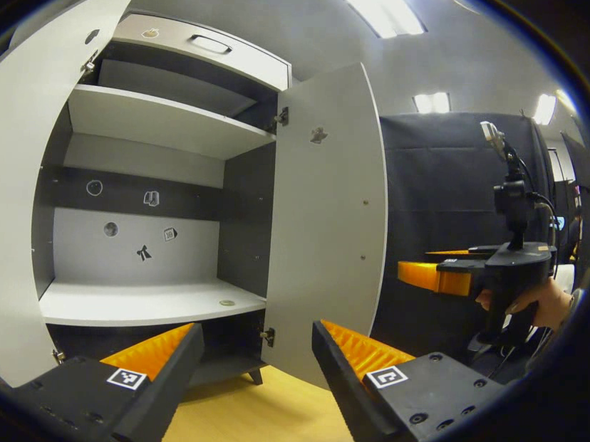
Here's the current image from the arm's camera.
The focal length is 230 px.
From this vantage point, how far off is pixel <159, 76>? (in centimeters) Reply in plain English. I'd estimate 38.5 cm.
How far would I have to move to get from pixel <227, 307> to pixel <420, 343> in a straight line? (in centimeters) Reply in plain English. ~133.5 cm
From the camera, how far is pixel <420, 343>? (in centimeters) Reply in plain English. 107.9 cm, roughly.
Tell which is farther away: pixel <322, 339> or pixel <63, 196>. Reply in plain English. pixel <63, 196>
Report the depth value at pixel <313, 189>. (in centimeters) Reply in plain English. Close to 42.1 cm.
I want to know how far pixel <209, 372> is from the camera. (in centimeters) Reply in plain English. Its depth is about 38.9 cm.
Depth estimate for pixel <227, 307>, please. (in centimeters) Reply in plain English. Its depth is about 42.1 cm.
